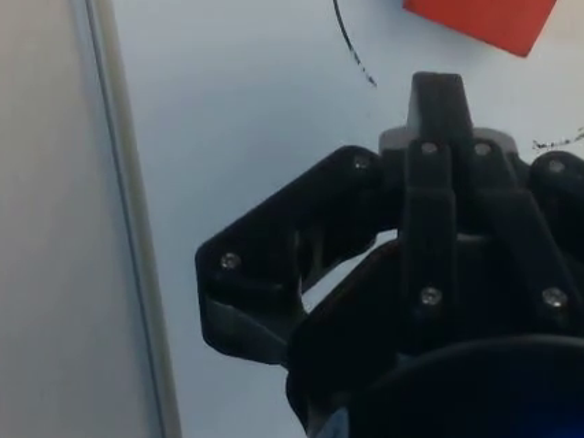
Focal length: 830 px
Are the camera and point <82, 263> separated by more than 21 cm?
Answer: yes
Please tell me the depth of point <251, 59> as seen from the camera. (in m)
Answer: 0.373 m
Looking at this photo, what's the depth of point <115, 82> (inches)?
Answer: 15.3 in
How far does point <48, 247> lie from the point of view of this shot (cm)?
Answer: 43.2 cm
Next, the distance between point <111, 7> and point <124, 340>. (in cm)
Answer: 17.6 cm
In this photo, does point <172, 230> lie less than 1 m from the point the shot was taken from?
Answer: yes
